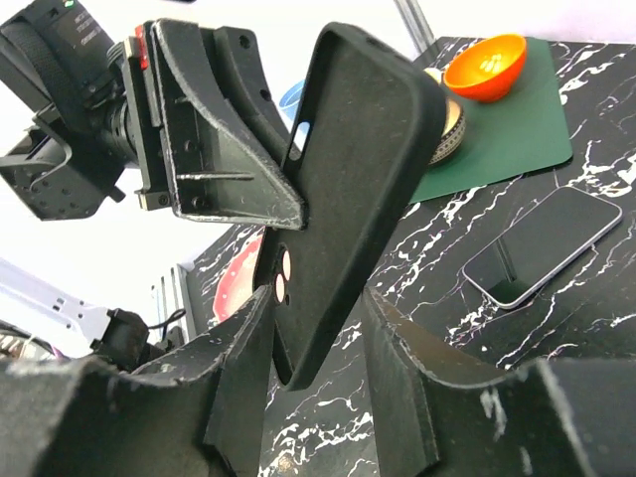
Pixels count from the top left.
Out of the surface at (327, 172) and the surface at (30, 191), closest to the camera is the surface at (327, 172).
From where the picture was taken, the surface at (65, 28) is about 223 mm away.
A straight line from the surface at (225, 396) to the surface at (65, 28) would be 252 mm long.
